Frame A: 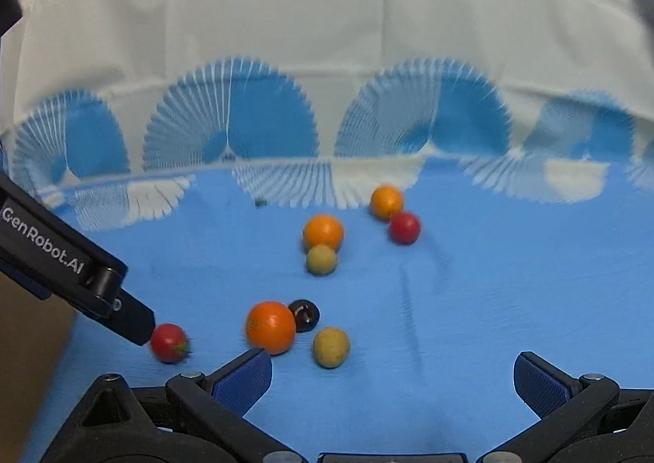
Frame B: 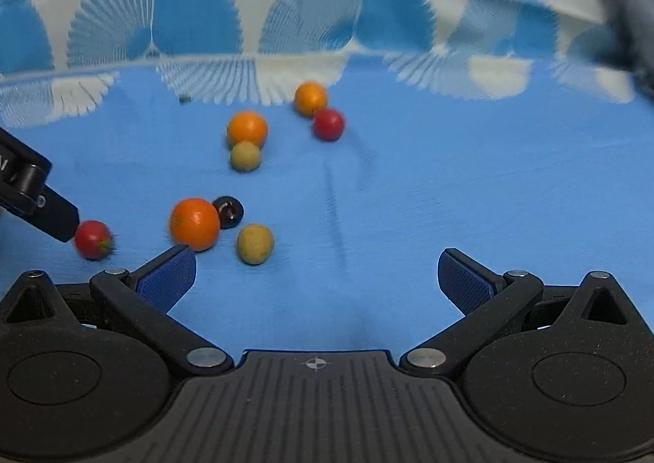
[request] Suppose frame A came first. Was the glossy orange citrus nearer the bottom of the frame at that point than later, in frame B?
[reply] yes
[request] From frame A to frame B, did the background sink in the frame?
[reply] no
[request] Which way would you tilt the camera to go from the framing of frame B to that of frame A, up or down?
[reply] up
